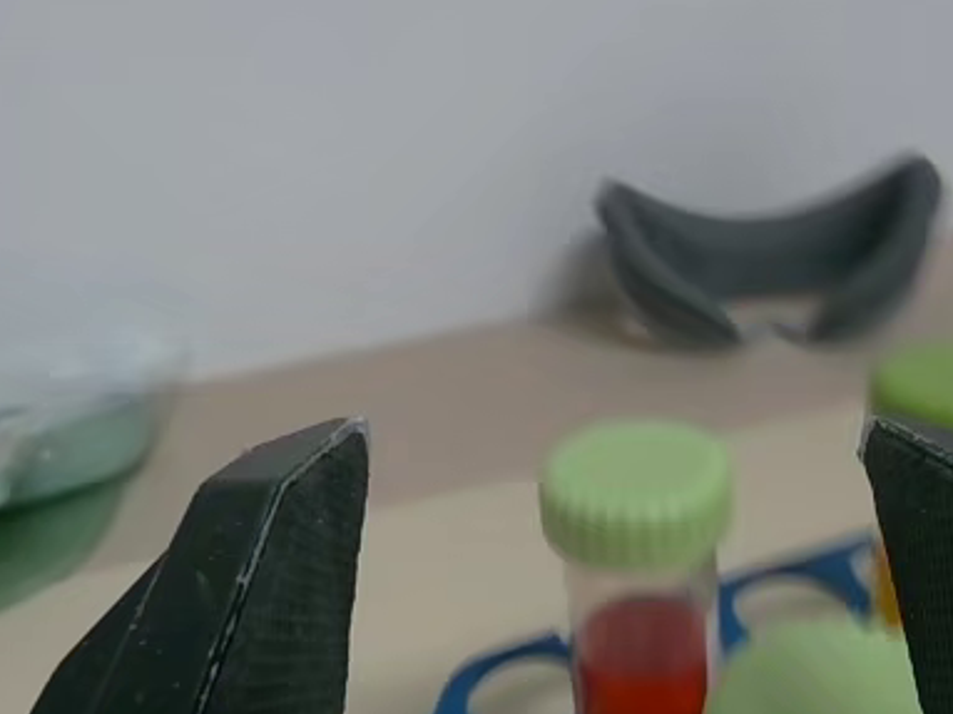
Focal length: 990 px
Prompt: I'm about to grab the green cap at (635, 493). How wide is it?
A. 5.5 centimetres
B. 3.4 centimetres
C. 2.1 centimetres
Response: B

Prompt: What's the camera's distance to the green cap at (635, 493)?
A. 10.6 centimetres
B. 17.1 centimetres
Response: B

